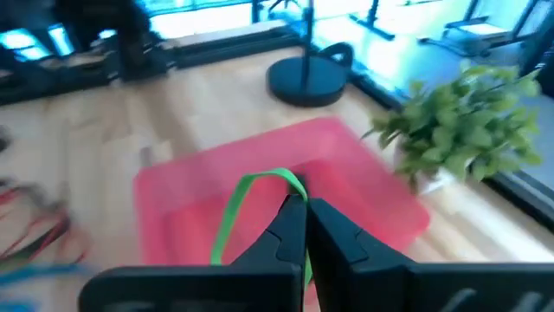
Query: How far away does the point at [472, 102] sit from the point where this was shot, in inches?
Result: The camera is 11.7 in from the point at [472, 102].
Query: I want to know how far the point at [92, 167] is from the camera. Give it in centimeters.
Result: Its depth is about 38.9 cm.
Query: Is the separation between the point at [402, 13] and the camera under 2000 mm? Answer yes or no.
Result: No
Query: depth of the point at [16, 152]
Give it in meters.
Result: Roughly 0.405 m.
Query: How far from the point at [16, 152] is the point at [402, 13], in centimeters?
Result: About 402.4 cm apart.
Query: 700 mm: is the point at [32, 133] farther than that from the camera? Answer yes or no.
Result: No
